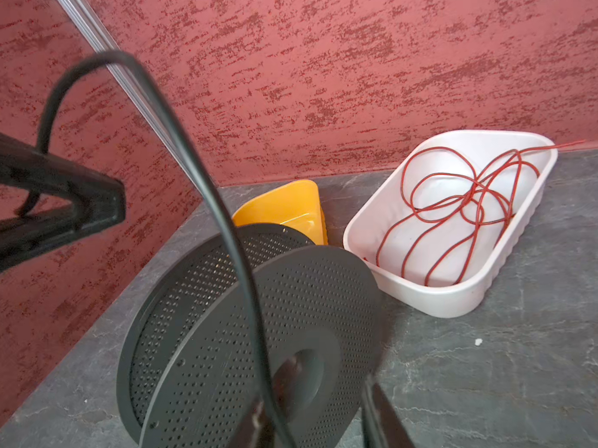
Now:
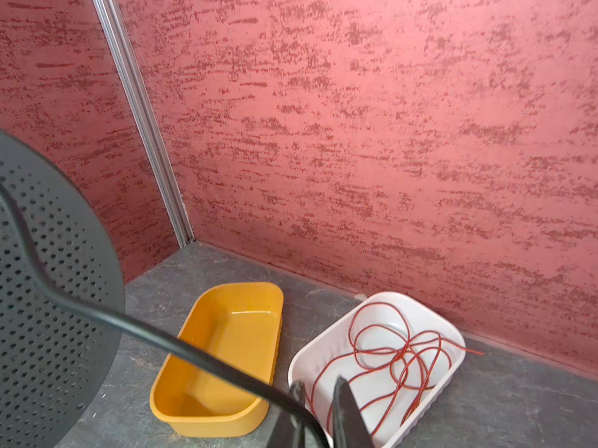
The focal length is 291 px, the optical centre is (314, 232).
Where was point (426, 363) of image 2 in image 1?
[505, 193]
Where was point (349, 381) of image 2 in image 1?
[416, 241]
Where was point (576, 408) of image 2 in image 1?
out of view
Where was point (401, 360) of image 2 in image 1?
[472, 202]
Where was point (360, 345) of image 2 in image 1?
[418, 203]
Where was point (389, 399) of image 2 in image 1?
[469, 241]
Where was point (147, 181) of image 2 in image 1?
[148, 137]
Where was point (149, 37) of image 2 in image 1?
out of view
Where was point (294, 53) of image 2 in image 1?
out of view
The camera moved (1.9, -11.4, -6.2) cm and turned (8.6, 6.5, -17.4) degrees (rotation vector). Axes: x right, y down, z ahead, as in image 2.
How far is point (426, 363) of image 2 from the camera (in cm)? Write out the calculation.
In image 1: (505, 193)
Lens distortion: small, but non-square pixels can throw off triangulation
Depth ≈ 45.8 cm
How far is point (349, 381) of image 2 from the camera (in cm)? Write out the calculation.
In image 1: (416, 241)
Lens distortion: small, but non-square pixels can throw off triangulation
Depth ≈ 44.7 cm
